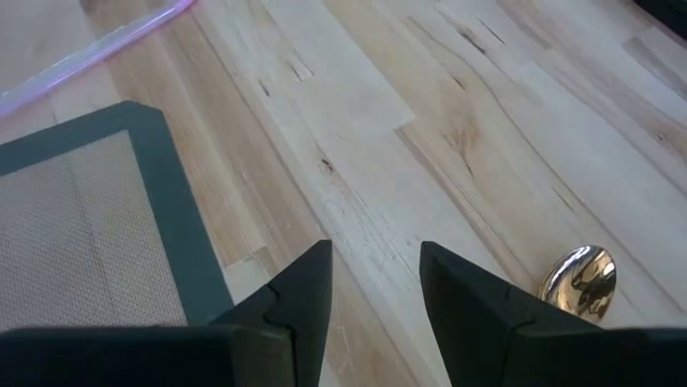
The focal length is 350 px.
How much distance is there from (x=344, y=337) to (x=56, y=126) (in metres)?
0.23

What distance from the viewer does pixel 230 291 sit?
0.590 feet

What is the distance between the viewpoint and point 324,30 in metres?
0.26

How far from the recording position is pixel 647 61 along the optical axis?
0.787ft

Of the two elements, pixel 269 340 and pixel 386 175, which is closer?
pixel 269 340

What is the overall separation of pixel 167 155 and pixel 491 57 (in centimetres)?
22.8

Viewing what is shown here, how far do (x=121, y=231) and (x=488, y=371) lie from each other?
0.20m

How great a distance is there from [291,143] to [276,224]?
0.05 metres

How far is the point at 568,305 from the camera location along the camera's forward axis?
170 mm

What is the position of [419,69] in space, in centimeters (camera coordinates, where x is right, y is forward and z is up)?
(5.3, 24.3, 8.8)

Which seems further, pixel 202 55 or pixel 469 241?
pixel 202 55

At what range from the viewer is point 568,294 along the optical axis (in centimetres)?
17.1

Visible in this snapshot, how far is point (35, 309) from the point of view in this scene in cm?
17.8

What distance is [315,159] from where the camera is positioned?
0.693ft

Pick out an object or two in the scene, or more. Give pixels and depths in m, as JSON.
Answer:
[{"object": "pale pink translucent utensil", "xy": [97, 48], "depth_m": 0.260}]

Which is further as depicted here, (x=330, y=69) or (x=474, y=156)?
(x=330, y=69)

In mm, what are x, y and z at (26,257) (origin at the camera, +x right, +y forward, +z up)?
(-172, 189, -33)

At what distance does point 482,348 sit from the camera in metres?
0.07
